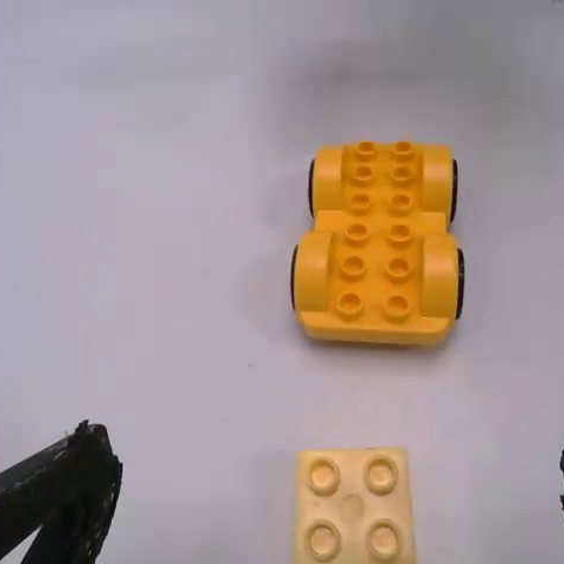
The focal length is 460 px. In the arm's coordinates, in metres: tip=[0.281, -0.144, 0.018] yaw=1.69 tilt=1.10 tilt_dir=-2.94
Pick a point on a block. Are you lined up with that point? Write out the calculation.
Block: pixel (354, 509)
Going straight down, the gripper lands at: (355, 491)
Gap right in the picture ≈ 0.000 m
Gap up in the picture ≈ -0.004 m
Picture right, in the arm's axes = (cos(yaw), sin(yaw)) = (cos(1.69), sin(1.69)) = (-0.119, 0.993)
Picture up, in the arm's axes = (-sin(yaw), cos(yaw)) = (-0.993, -0.119)
Move = gap right × picture right + gap up × picture up = 0.000 × (-0.119, 0.993) + (-0.004) × (-0.993, -0.119) = (0.004, 0.000) m
Target = tip + move = (0.281, -0.144) + (0.004, 0.000) = (0.285, -0.144) m
Distance to move = √(0.004² + 0.000²) = 0.004 m
Lined up (within 0.02 m)? 0.004 < 0.02, so yes
